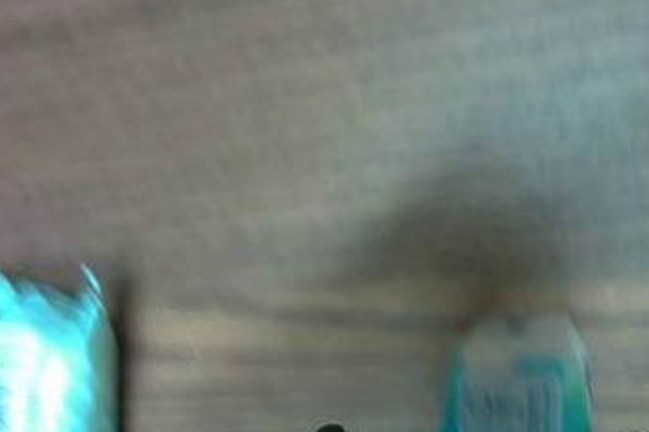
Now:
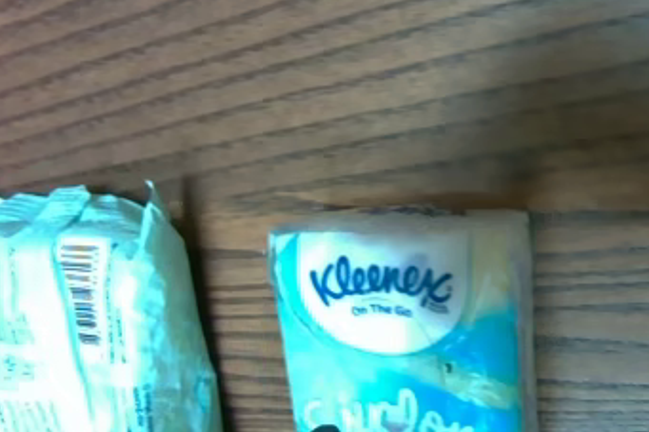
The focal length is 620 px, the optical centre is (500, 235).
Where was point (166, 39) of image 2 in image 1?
[127, 146]
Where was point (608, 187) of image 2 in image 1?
[534, 295]
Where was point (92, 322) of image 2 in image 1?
[1, 424]
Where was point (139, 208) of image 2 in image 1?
[69, 306]
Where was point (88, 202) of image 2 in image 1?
[12, 298]
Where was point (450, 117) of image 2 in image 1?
[399, 231]
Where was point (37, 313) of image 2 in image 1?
out of view
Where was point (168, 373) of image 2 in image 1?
out of view
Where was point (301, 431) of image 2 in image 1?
out of view
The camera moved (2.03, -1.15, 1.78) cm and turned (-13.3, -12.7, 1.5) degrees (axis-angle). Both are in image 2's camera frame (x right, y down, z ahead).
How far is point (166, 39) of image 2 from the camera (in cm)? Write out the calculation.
Match in image 1: (127, 146)
Lens distortion: small
With the camera's turn undone = (127, 146) rotated by (13.3, 12.7, -1.5) degrees = (276, 16)
Disparity in x = 276 - 166 = 110 px
Pixels from centre = 276 - 500 = -224 px
Depth = (focal length × move right - pixels from centre × move ahead) / disparity = (620 × 2.03 - (-224) × 1.78) / 110 = (1258.6 - (-398.72)) / 110 = 1657.32 / 110 = 15.1 cm
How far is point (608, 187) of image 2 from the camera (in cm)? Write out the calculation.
Match in image 1: (534, 295)
Lens distortion: small
With the camera's turn undone = (534, 295) rotated by (13.3, 12.7, -1.5) degrees = (677, 146)
Disparity in x = 677 - 608 = 69 px
Pixels from centre = 677 - 500 = 177 px
Depth = (focal length × move right - pixels from centre × move ahead) / disparity = (620 × 2.03 - 177 × 1.78) / 69 = (1258.6 - 315.06) / 69 = 943.54 / 69 = 13.7 cm
